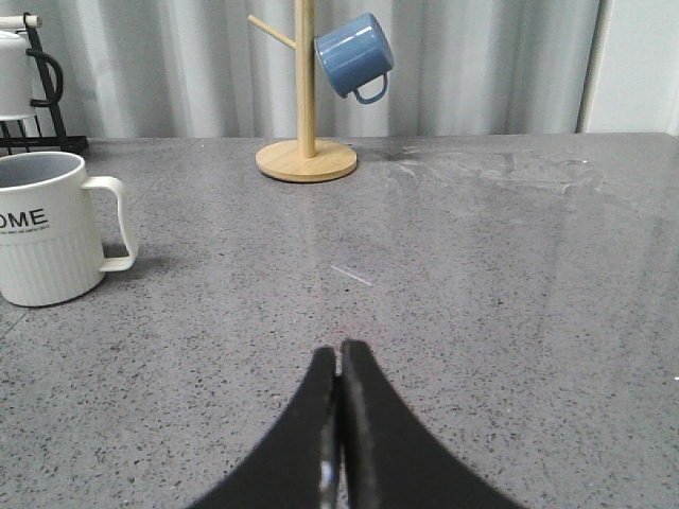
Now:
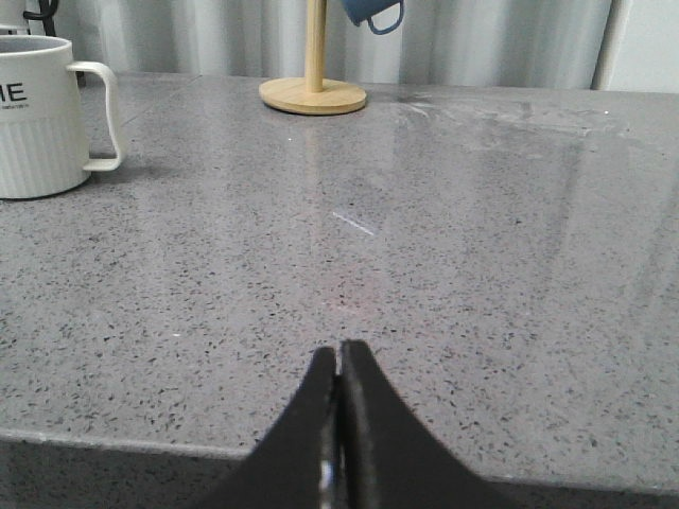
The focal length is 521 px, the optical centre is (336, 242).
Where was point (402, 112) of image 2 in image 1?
[391, 174]
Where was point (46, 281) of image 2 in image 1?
[77, 400]
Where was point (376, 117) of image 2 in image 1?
[366, 180]
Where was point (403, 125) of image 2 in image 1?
[393, 190]
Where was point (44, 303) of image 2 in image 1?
[77, 426]
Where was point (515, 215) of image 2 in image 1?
[497, 295]
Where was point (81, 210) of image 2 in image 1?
[100, 315]
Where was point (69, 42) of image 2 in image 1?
[82, 161]
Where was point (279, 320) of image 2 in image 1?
hidden
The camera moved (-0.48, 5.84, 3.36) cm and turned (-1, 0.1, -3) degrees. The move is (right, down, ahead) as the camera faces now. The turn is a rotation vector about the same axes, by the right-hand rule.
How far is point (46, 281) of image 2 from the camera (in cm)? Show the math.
Same point in image 1: (77, 400)
Lens distortion: small
Corrected for the turn = (77, 400) rotated by (1, -0.1, 3) degrees = (69, 377)
Shift in y = 377 − 281 = 96 px
Pixels from centre = 377 − 242 = 135 px
Depth = (focal length × move down − pixels from centre × move ahead) ÷ shift = (521 × 5.84 − 135 × 3.36) ÷ 96 = (3042.64 − 453.6) ÷ 96 = 2589.04 ÷ 96 = 27.0 cm
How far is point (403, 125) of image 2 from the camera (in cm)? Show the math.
Same point in image 1: (393, 190)
Lens distortion: small
Corrected for the turn = (393, 190) rotated by (1, -0.1, 3) degrees = (395, 184)
Shift in y = 184 − 125 = 59 px
Pixels from centre = 184 − 242 = -58 px
Depth = (focal length × move down − pixels from centre × move ahead) ÷ shift = (521 × 5.84 − (-58) × 3.36) ÷ 59 = (3042.64 − (-194.88)) ÷ 59 = 3237.52 ÷ 59 = 54.9 cm
